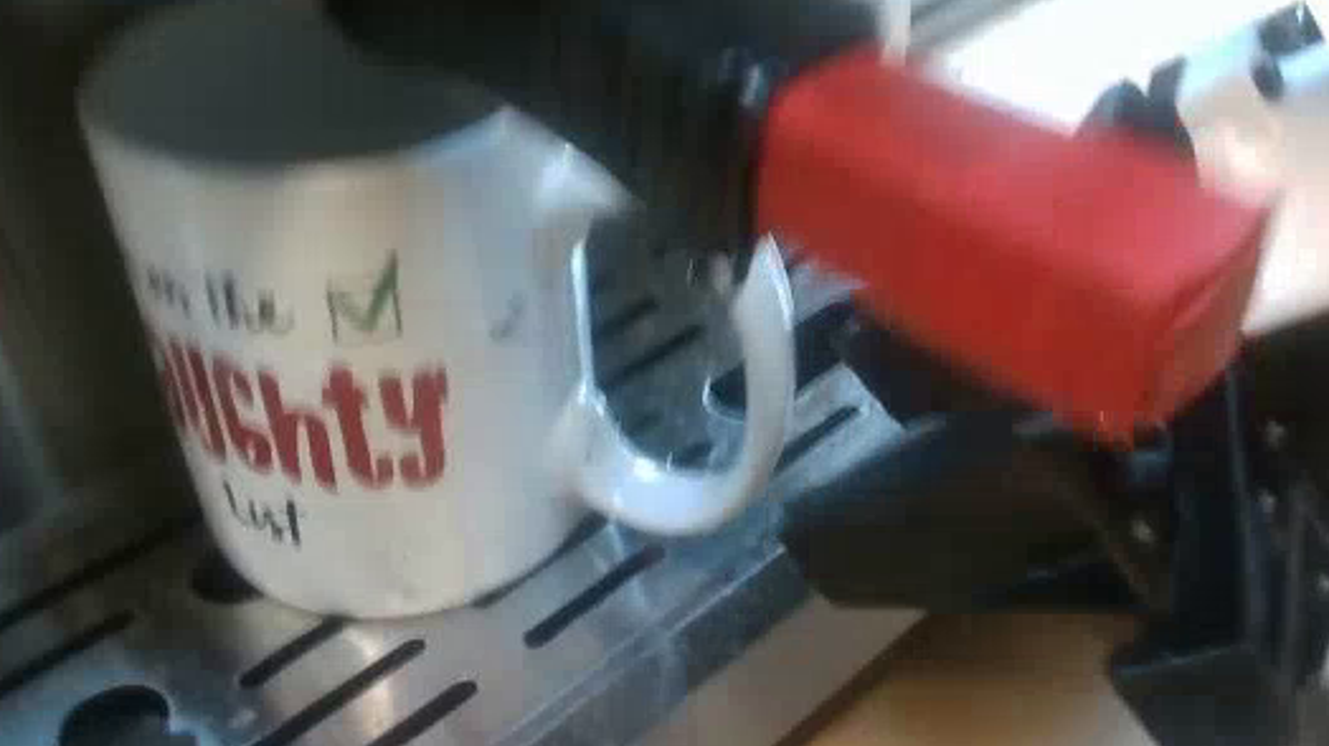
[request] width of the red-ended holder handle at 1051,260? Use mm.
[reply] Around 23 millimeters across.
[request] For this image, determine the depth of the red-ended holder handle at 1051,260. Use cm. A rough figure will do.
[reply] It's 13 centimeters away.
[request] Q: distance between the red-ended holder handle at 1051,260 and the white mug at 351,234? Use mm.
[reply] Best guess: 135 millimeters.
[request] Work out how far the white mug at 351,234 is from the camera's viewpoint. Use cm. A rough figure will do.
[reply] Roughly 24 centimeters.
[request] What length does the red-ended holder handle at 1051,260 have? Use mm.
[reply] It's 49 millimeters long.
